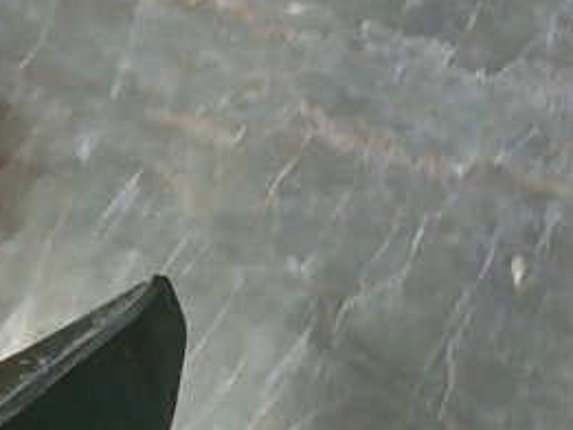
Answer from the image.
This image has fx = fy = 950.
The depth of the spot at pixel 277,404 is 7.5 in.
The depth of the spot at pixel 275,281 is 7.7 in.
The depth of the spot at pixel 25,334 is 7.9 in.
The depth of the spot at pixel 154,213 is 7.9 in.
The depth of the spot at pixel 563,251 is 7.3 in.
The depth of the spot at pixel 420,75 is 7.7 in.
